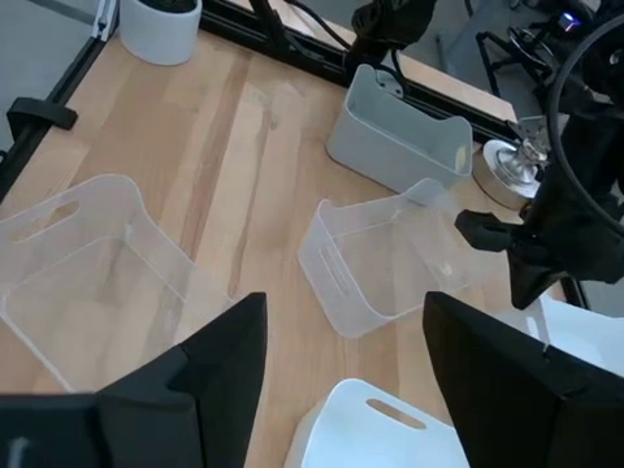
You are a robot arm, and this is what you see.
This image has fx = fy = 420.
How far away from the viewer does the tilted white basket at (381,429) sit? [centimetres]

37.2 centimeters.

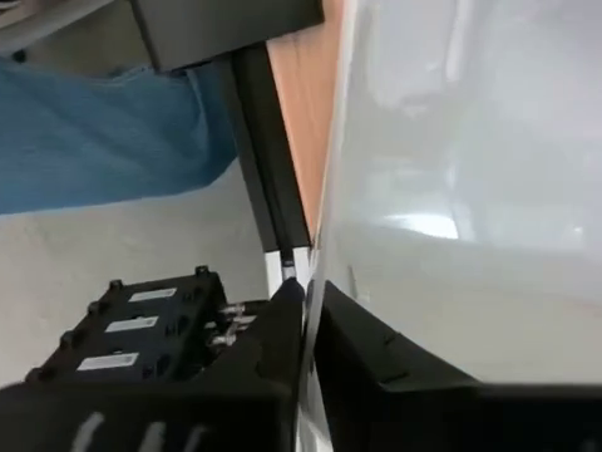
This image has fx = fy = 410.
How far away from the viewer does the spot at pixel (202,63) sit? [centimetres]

14.9 centimeters.

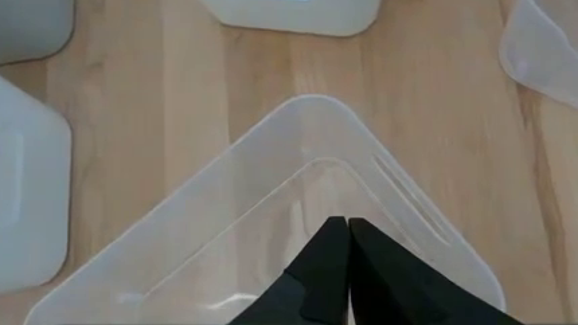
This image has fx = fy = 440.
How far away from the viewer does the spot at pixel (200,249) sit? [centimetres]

28.7 centimeters.

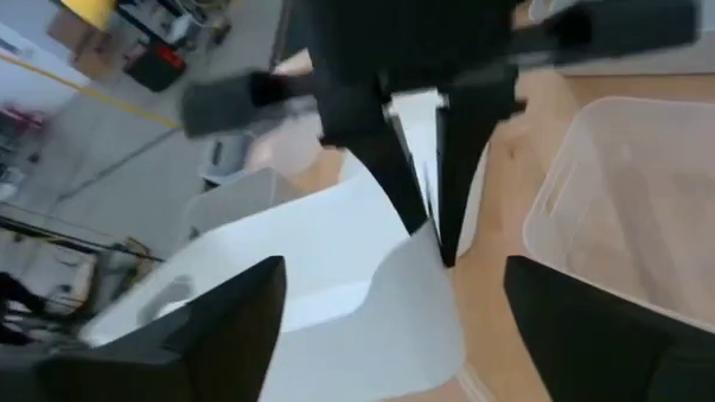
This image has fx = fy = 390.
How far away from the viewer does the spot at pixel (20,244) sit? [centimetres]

323.5 centimeters.

